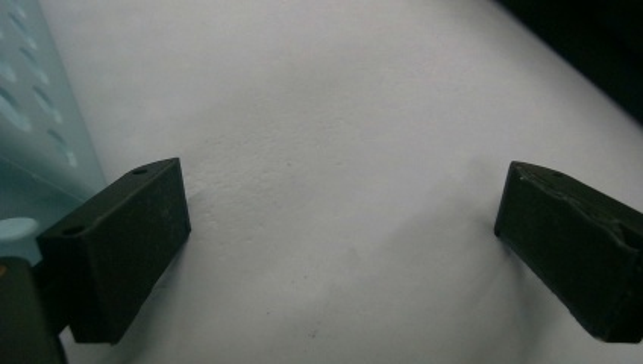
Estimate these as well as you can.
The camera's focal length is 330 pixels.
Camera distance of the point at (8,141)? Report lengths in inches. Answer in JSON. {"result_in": 2.4}
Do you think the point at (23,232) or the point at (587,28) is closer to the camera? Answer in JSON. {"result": "point at (23,232)"}
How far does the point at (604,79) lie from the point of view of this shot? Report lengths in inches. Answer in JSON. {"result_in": 4.9}
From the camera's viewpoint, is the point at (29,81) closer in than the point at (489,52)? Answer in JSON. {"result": true}
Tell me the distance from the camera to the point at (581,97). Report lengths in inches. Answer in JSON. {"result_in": 4.8}
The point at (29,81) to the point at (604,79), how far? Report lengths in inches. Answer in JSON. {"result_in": 7.4}
